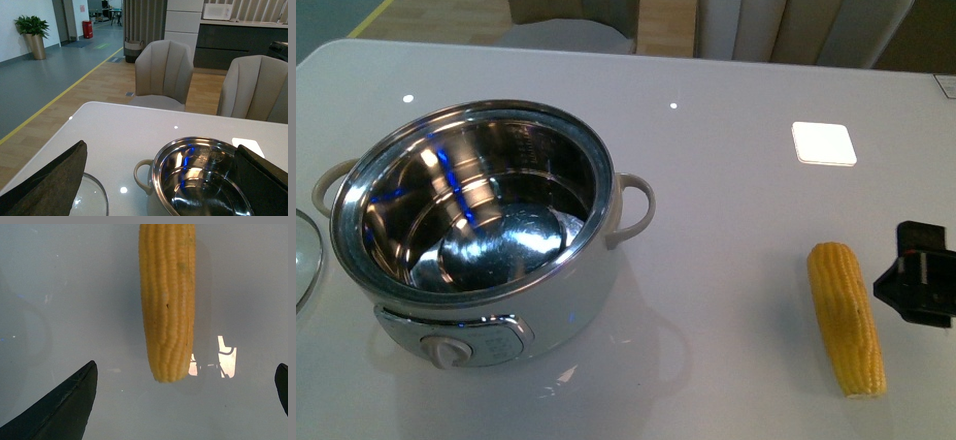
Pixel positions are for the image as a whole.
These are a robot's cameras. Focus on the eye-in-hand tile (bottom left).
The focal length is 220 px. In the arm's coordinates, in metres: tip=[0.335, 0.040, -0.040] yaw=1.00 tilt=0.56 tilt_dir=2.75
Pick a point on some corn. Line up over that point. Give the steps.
Corn: at (166, 291)
Where the gripper would land: (187, 350)
Offset right in the picture ~ -0.018 m
Offset up in the picture ~ 0.048 m
Picture right, in the arm's axes = (cos(yaw), sin(yaw)) = (cos(1.00), sin(1.00)) = (0.540, 0.841)
Picture up, in the arm's axes = (-sin(yaw), cos(yaw)) = (-0.841, 0.540)
Move = offset right * picture right + offset up * picture up = -0.018 * (0.540, 0.841) + 0.048 * (-0.841, 0.540) = (-0.050, 0.011) m
Target = tip + move = (0.335, 0.040) + (-0.050, 0.011) = (0.285, 0.051) m
Distance to move = sqrt((-0.050)**2 + 0.011**2) = 0.051 m
Lined up already (within 0.02 m)? 0.051 >= 0.02, so no
